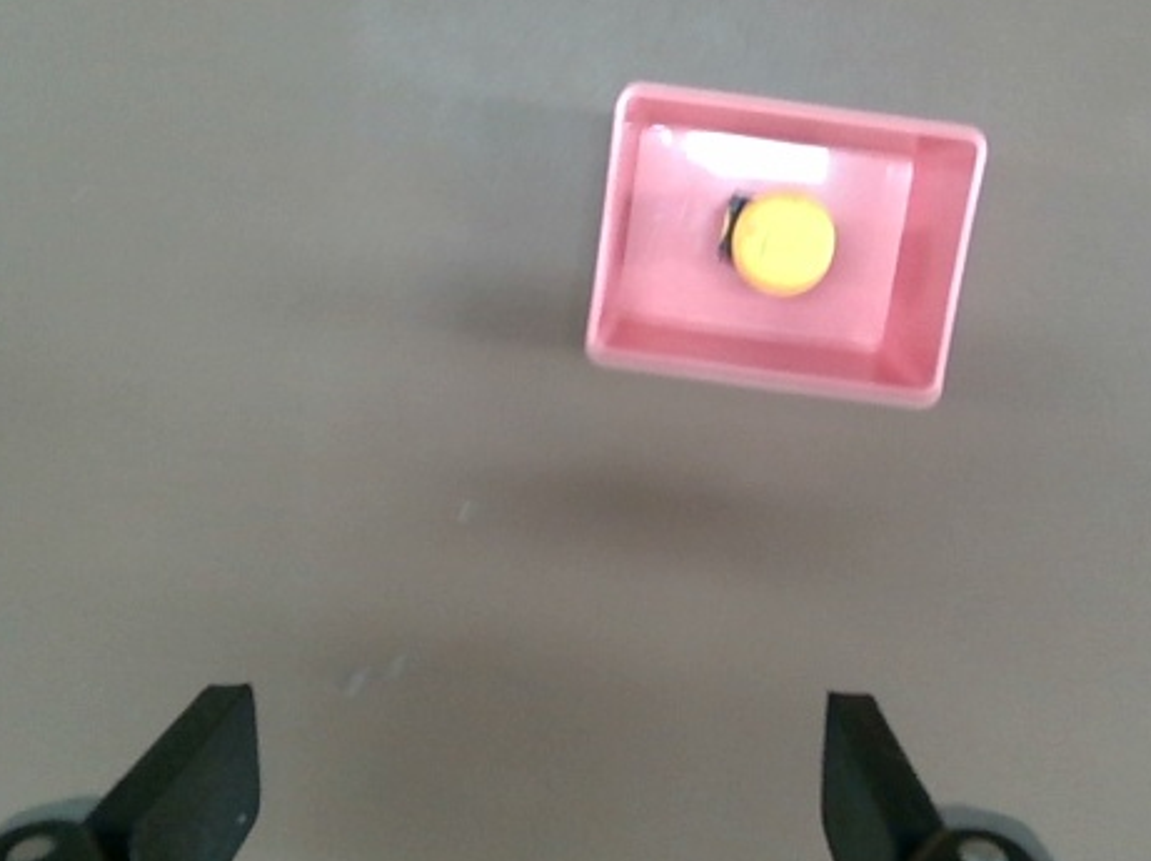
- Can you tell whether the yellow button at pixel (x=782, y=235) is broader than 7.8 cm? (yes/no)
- No
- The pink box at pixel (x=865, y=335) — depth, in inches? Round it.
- The pink box at pixel (x=865, y=335) sits about 18 in away.
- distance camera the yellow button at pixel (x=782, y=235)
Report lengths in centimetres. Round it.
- Maybe 36 cm.
